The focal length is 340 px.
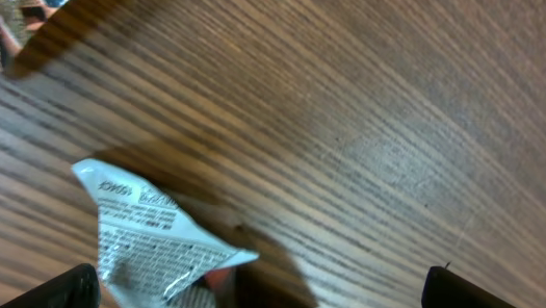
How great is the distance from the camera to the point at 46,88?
0.370 ft

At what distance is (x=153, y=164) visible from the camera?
0.128m

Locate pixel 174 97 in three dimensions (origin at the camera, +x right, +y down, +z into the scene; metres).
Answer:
(-0.035, -0.020, 0.119)

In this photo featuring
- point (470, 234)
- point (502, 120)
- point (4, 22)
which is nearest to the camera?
point (4, 22)

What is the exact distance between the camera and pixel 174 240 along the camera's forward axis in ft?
0.429

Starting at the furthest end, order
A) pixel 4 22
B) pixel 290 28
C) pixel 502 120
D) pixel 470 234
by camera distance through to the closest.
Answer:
pixel 470 234, pixel 502 120, pixel 290 28, pixel 4 22

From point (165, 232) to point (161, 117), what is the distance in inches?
1.76

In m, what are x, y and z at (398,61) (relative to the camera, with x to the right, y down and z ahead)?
(0.046, -0.033, 0.124)

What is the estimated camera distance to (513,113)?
139 mm

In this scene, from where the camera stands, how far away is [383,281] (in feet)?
0.546

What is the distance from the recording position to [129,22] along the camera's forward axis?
108 mm

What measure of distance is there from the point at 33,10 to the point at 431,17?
12.3 centimetres

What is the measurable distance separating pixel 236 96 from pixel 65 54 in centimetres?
5.9

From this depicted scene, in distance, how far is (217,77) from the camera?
11.9 centimetres

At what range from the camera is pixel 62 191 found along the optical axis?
5.04 inches

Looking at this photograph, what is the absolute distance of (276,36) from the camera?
11.6 cm

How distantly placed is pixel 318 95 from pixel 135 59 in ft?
0.215

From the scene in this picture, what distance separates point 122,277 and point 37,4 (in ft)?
0.319

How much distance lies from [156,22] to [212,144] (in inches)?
1.82

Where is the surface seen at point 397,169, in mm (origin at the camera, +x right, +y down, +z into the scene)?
(52, 6, 142)

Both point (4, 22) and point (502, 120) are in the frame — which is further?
point (502, 120)
